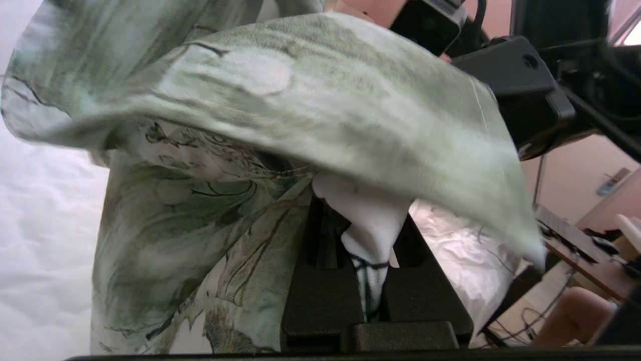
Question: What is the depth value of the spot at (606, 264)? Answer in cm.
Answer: Approximately 102.4 centimeters.

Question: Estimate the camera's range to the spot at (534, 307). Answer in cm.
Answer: Looks like 201.4 centimeters.

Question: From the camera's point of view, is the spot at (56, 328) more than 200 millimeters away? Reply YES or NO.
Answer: YES

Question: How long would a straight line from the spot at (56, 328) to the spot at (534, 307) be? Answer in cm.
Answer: Roughly 241.5 centimeters in a straight line.

